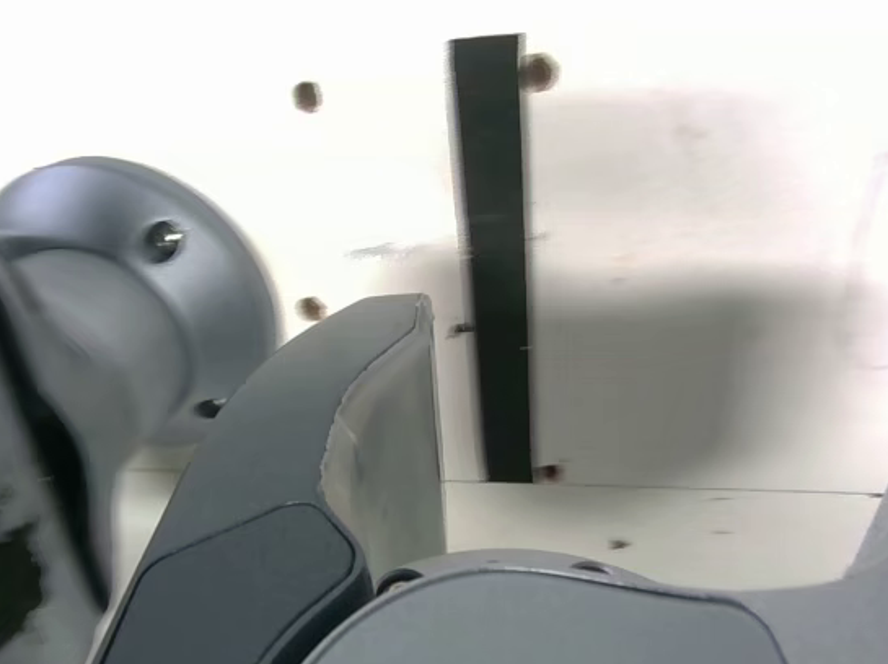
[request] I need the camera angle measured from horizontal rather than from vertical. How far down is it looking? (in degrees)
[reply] 62
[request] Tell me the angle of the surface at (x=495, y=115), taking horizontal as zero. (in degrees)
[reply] 0
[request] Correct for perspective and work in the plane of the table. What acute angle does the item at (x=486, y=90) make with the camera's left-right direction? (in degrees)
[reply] 85
